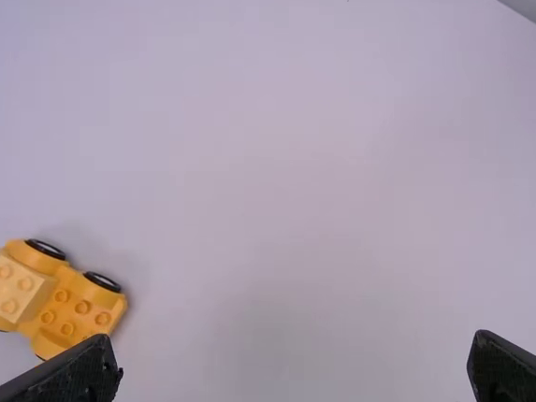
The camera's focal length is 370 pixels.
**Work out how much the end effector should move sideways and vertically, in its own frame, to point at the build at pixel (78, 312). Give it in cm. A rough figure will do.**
14 cm to the left, then 9 cm down

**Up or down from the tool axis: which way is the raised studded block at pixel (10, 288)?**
down

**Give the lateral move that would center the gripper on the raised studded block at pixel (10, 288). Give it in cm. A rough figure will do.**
18 cm to the left

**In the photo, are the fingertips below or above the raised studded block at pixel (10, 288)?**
below

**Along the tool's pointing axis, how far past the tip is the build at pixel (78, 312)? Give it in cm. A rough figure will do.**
about 12 cm

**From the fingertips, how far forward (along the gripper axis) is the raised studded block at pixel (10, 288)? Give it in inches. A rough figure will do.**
about 5 in

